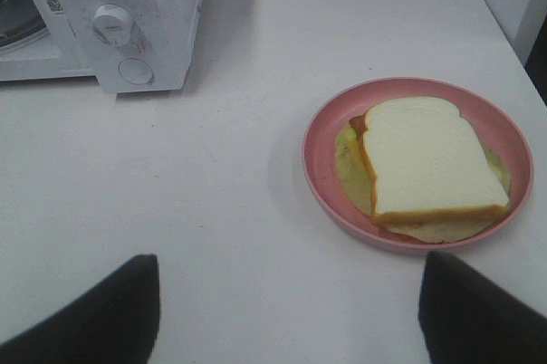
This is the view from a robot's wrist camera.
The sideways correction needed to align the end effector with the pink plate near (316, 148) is 3.3 cm right.
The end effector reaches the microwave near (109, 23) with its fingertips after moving 16.6 cm left, 4.6 cm up and 35.9 cm forward.
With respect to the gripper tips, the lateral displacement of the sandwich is 12.6 cm right.
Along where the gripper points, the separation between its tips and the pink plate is 32.8 cm.
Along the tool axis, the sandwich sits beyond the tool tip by 26.6 cm.
